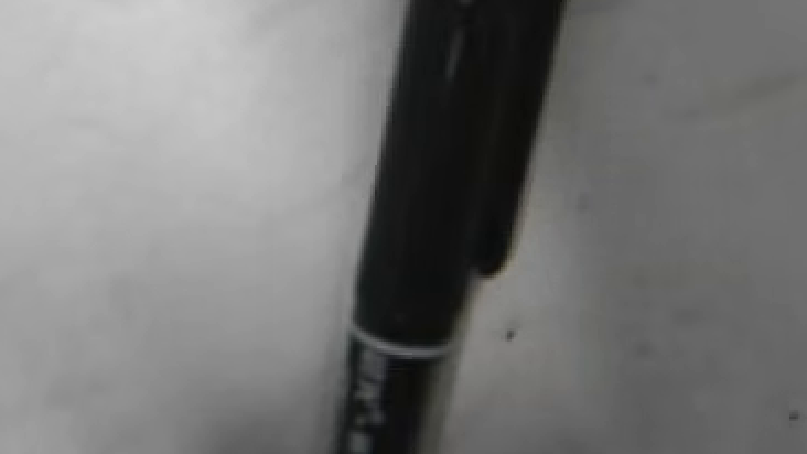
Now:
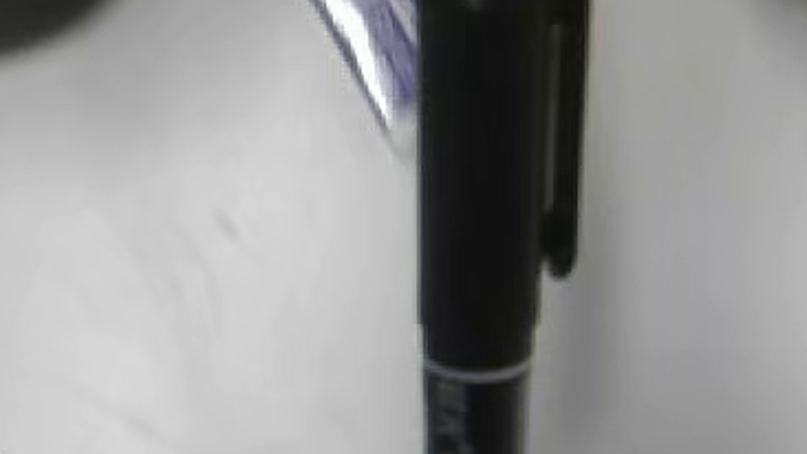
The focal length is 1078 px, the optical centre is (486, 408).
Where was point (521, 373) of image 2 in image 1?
moved
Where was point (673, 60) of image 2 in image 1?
out of view
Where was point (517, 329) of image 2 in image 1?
moved
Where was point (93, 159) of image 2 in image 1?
out of view
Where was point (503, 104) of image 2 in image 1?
moved
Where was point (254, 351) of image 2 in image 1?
out of view
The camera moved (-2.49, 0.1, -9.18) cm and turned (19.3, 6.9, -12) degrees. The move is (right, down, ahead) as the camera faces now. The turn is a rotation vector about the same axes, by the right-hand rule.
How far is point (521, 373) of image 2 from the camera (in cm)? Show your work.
Same point in image 1: it moved, so can't triangulate
Estimated depth ≈ 9.9 cm
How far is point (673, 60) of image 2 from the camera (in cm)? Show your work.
Same point in image 1: out of view, so can't triangulate
Estimated depth ≈ 18.6 cm
